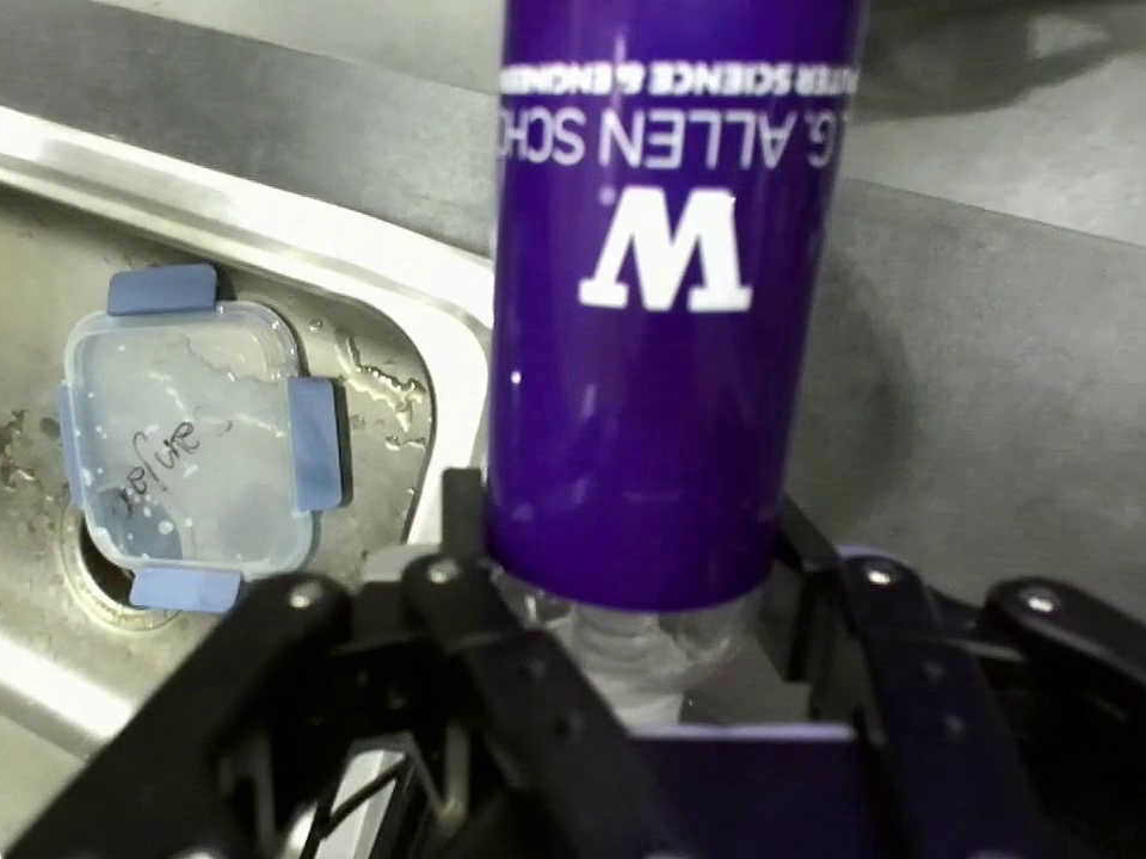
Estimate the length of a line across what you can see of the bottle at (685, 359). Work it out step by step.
Real span: about 4.6 cm
Edge pixels: (491, 353), (802, 364)
Apparent span = sqrt((802 - 491)^2 + (364 - 353)^2) = 311 px
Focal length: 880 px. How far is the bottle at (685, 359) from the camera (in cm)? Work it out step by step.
Distance from the camera = focal length * real span / apparent span = 880 * 4.6 / 311 = 13.0 cm
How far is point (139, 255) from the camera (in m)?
0.550
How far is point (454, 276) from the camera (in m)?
0.338
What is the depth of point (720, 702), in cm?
33.0
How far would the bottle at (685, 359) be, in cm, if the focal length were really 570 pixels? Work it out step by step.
Distance from the camera = focal length * real span / apparent span = 570 * 4.6 / 311 = 8.4 cm
